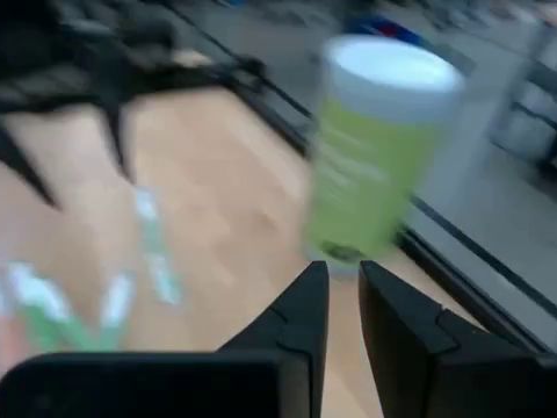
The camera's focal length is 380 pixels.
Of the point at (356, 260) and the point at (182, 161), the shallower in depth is the point at (356, 260).
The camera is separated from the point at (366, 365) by 32.0 cm.
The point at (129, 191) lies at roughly 47.0 cm from the camera.
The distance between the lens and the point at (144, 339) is 32.5 cm.
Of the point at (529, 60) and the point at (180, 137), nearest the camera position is the point at (180, 137).
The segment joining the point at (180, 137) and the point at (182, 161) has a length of 6.4 cm.
